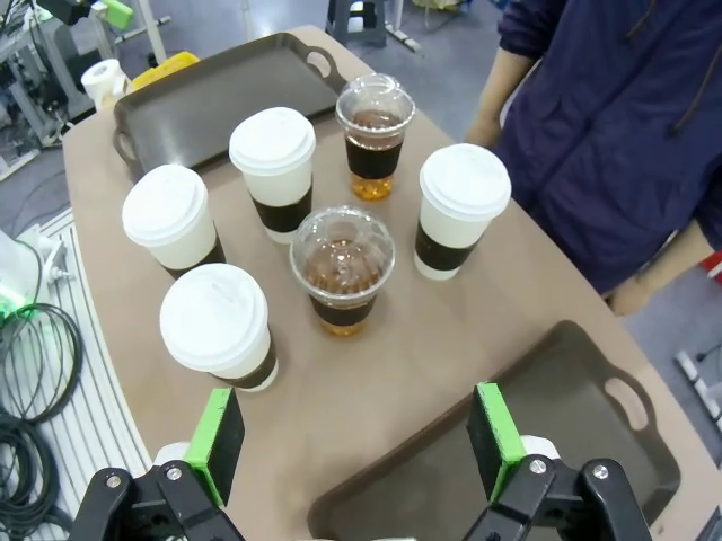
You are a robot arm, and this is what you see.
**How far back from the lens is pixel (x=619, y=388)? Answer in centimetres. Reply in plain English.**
The camera is separated from pixel (x=619, y=388) by 43.6cm.

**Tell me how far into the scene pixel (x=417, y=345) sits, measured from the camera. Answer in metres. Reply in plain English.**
The distance from the camera to pixel (x=417, y=345) is 0.468m.

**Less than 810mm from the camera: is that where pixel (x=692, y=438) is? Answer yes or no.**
yes

